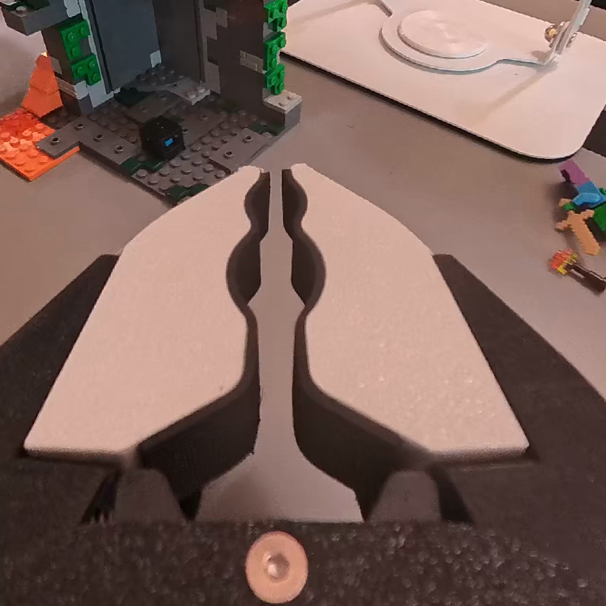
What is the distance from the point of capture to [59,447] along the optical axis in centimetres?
6.7

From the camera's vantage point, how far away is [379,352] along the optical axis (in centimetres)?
8.0

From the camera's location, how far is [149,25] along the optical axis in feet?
0.905

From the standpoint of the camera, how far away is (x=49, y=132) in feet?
0.867

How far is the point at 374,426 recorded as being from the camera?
2.80 inches

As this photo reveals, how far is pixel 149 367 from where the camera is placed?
0.076 meters

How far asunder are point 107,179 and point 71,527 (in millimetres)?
227

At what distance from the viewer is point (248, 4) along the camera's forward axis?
23.2 centimetres

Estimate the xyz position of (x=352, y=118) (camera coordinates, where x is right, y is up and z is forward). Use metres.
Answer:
(0.029, 0.112, 0.296)

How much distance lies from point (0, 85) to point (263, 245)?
20.8 centimetres

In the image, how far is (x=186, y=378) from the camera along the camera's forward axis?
0.247ft

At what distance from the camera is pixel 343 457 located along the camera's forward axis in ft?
0.251

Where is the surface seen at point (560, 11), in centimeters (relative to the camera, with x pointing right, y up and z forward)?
(20.8, 23.7, 39.1)

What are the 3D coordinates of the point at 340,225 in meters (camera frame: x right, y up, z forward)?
(0.007, 0.016, 0.103)
